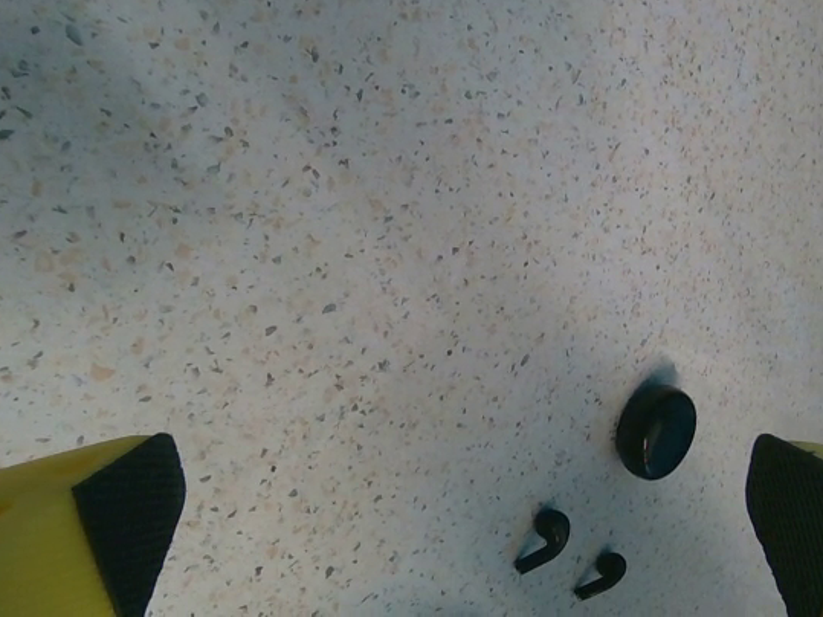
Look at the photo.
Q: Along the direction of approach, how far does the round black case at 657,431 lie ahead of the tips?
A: About 15.1 centimeters along the axis.
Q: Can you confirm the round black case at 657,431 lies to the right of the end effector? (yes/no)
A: yes
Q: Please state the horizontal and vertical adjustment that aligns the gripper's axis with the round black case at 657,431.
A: Go 9.4 centimeters right and 13.7 centimeters down.
